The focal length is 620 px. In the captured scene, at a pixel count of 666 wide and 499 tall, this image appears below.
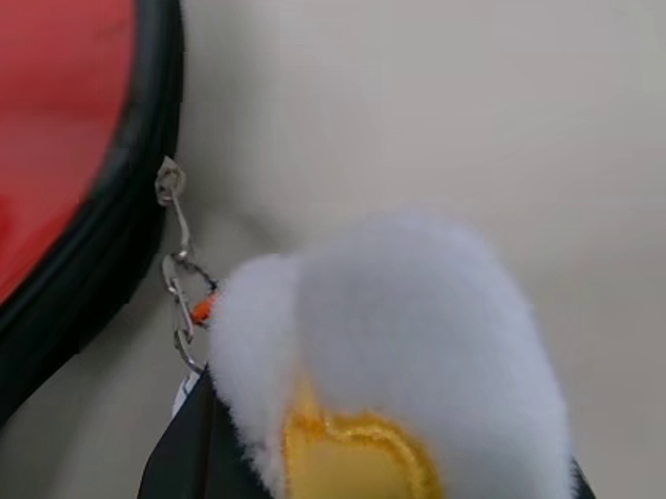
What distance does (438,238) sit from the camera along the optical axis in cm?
6.5

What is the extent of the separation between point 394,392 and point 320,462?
0.40 inches

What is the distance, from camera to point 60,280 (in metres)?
0.107

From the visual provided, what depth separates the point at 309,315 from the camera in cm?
6.3

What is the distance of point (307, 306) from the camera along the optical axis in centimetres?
6.4

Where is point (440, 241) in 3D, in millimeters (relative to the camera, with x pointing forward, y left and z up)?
(64, -11, 1)

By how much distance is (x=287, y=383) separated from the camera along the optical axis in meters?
0.064

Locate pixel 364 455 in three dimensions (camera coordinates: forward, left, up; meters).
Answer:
(0.057, -0.003, -0.019)

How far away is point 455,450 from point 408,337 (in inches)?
0.42

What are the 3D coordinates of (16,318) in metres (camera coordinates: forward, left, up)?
(0.103, 0.055, -0.012)

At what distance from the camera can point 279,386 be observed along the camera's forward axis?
0.064 meters

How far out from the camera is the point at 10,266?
10.6 cm

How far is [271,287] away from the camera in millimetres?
69

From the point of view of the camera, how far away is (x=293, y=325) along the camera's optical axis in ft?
0.211
